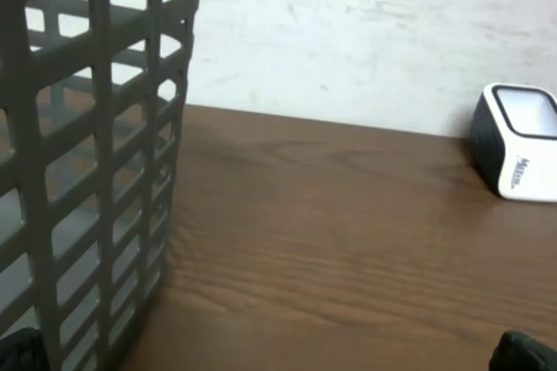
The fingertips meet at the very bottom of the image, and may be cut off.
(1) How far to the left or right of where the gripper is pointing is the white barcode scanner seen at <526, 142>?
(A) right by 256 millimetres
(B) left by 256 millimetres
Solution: (A) right by 256 millimetres
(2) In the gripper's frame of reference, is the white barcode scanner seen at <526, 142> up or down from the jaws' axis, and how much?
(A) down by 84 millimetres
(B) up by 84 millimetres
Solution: (A) down by 84 millimetres
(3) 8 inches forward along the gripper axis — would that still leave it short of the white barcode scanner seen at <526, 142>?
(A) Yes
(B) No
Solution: (A) Yes
